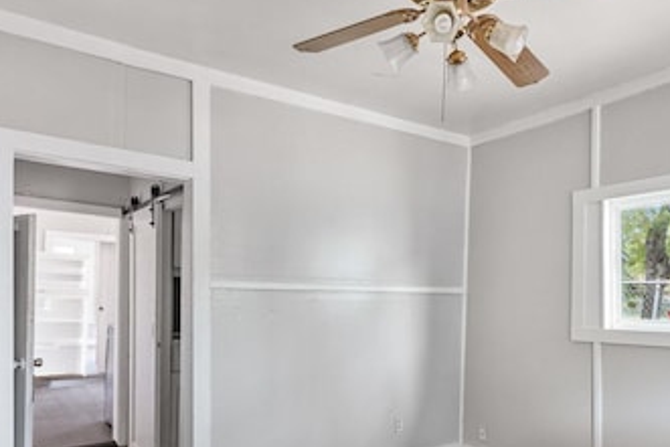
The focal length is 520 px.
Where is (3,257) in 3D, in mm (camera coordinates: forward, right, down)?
(2852, -1578, 204)

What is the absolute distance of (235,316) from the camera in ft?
11.1

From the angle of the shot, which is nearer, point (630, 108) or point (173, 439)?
point (630, 108)

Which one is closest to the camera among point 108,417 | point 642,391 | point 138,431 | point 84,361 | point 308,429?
point 642,391

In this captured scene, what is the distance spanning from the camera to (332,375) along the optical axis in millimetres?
3677

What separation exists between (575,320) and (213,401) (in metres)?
2.47

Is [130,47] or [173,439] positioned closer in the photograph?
[130,47]

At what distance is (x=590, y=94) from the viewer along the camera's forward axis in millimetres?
3525

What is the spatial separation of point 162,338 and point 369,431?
5.42 feet

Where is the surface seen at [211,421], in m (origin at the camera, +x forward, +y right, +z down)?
(3.20, -0.73, 1.23)

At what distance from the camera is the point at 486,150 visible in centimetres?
439

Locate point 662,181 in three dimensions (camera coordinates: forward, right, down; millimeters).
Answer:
(3030, 2031, -264)

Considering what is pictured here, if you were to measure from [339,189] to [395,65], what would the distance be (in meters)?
1.80

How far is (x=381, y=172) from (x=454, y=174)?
0.75 m

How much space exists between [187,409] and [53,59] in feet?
6.57

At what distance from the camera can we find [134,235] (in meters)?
4.72

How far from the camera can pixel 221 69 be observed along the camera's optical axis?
3.53 meters

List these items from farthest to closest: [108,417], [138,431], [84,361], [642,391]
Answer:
[84,361]
[108,417]
[138,431]
[642,391]

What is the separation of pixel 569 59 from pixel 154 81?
240cm

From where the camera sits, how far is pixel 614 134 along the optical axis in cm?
338

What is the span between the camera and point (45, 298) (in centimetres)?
965

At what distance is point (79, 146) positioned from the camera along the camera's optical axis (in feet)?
10.1

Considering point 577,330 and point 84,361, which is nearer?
point 577,330
